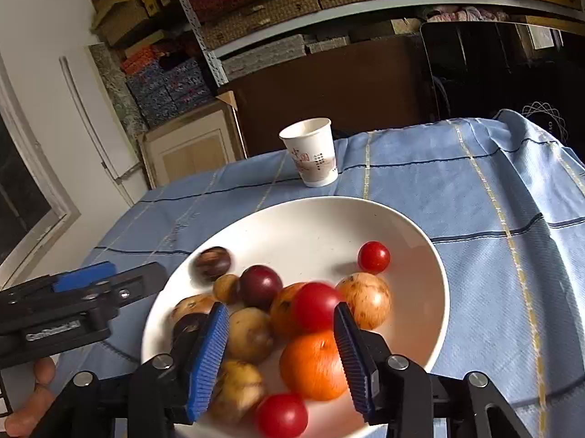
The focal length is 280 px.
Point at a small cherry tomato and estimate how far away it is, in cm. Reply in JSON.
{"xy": [374, 257], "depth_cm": 21.8}
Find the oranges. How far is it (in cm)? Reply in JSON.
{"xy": [312, 365], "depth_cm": 14.5}
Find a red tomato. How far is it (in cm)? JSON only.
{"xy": [317, 307], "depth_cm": 16.8}
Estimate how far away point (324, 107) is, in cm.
109.6
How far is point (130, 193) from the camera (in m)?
1.43
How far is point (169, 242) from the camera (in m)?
0.42
